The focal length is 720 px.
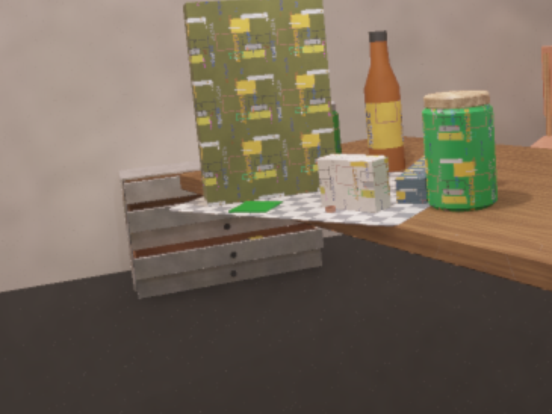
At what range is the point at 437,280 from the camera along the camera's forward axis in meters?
2.786

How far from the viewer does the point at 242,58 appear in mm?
1021

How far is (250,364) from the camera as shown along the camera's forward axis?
2.255 metres

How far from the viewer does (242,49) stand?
3.340ft

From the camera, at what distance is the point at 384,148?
1167 mm

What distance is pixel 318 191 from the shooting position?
3.552 feet

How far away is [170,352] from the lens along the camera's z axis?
2415 mm

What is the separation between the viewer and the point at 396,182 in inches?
37.23

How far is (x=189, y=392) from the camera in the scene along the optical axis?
2.131 m
